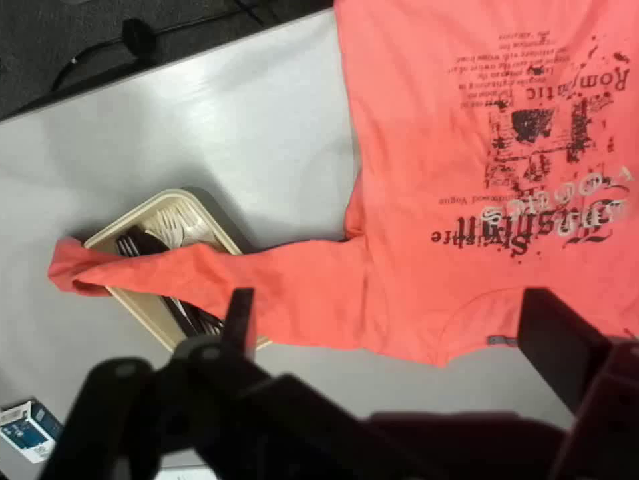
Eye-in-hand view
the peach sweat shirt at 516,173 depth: 54 centimeters
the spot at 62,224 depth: 54 centimeters
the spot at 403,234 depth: 57 centimeters
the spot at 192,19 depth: 115 centimeters
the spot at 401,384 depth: 70 centimeters
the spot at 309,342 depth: 60 centimeters
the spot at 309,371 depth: 68 centimeters
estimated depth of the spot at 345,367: 68 centimeters
